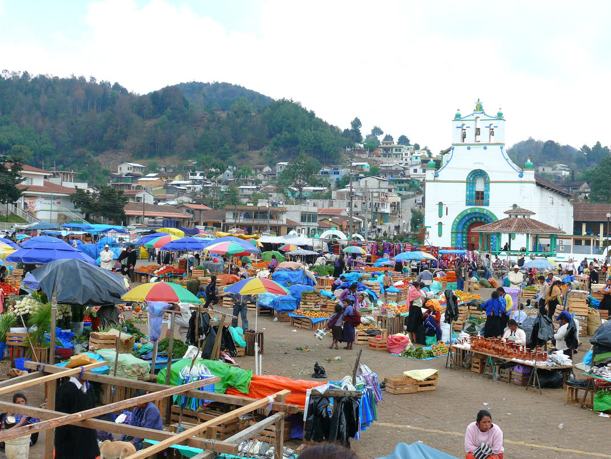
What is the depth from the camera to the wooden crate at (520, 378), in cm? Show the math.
Opposite edges: (510, 376), (529, 379)
Actual size across the view ≈ 30.9 cm
Size in the image = √((529 − 510)² + (379 − 376)²) = 19 px
Focal length ≈ 650 px
Depth = focal length × actual size ÷ size in the image = 650 × 30.9 ÷ 19 = 1057.1 cm
